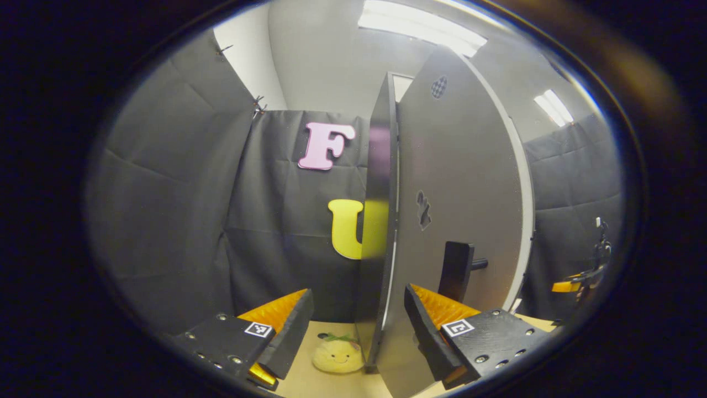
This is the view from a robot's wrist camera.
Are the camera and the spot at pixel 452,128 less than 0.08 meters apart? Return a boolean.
False
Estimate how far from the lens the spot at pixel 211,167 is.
Its depth is about 0.574 meters.
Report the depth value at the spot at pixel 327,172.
About 0.885 meters from the camera.
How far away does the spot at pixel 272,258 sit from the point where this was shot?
Estimated at 0.727 meters.
